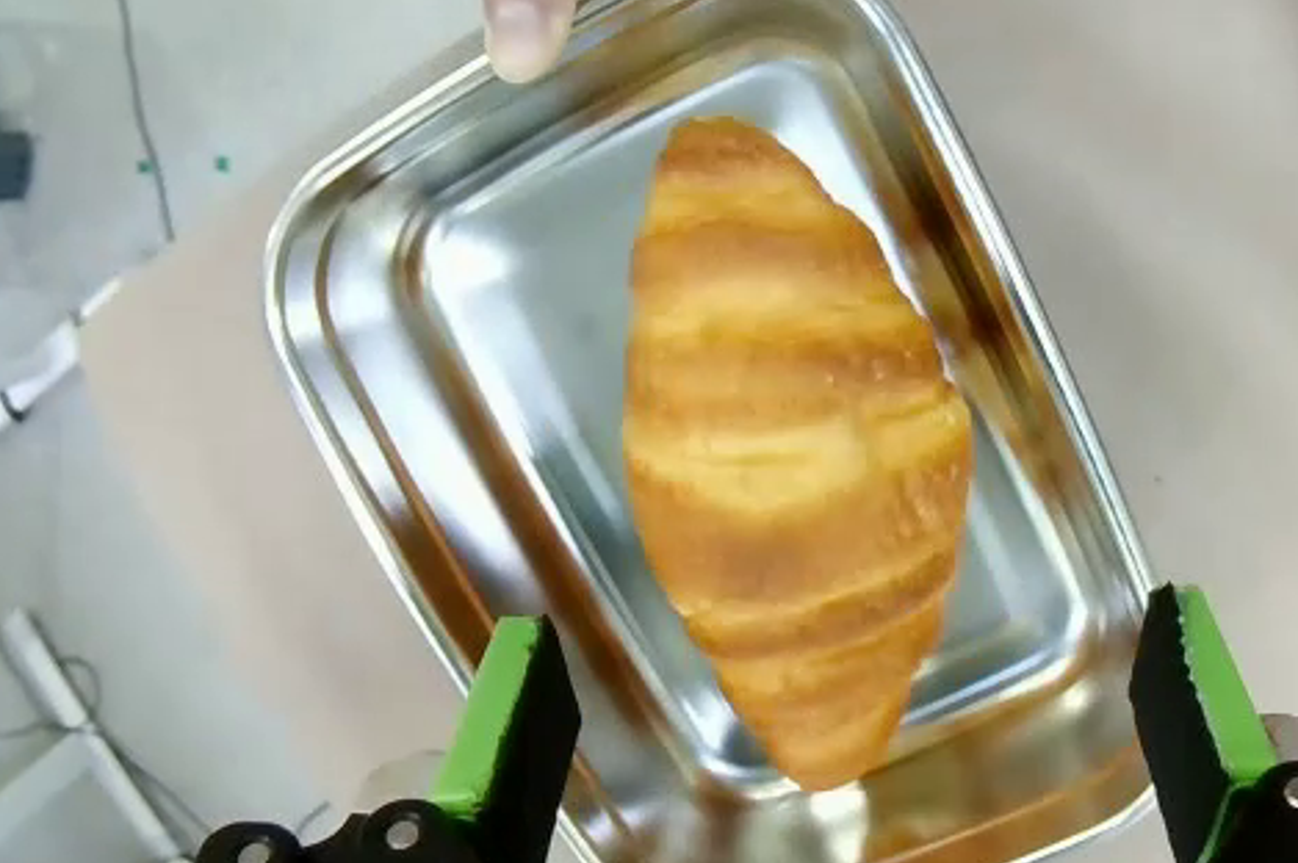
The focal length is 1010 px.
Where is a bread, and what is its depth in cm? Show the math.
Location: (795, 449)
Endpoints: (624, 453), (972, 453)
Size in pixels = 972 − 624 = 348 px
Actual size ≈ 6.6 cm
Depth = focal length × actual size / size in pixels = 1010 × 6.6 / 348 = 19.2 cm
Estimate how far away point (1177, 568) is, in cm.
22.6
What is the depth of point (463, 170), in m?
0.199
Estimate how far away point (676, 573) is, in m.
0.189
